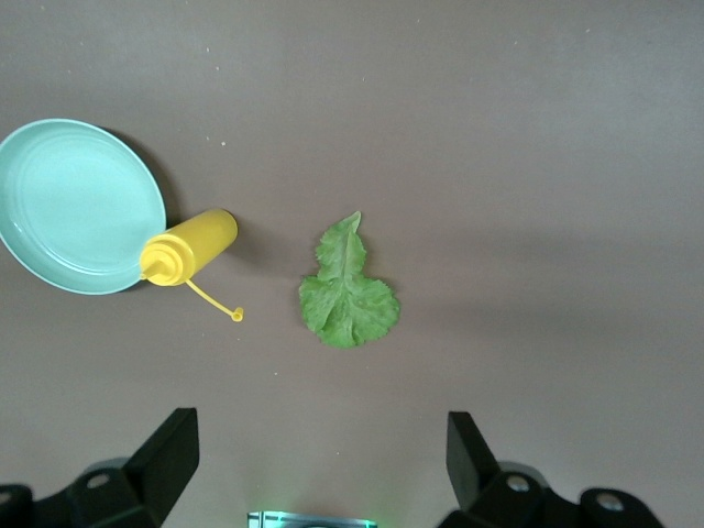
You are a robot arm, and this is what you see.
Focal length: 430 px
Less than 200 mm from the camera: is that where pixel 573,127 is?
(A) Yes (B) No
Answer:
(B) No
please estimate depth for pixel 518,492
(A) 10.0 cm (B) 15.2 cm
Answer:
(A) 10.0 cm
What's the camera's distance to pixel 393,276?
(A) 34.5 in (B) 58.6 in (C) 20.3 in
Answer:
(C) 20.3 in
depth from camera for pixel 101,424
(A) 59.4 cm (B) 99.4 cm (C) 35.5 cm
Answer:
(A) 59.4 cm
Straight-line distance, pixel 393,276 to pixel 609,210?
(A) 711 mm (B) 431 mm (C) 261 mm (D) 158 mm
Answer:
(C) 261 mm
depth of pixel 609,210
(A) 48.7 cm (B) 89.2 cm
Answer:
(A) 48.7 cm
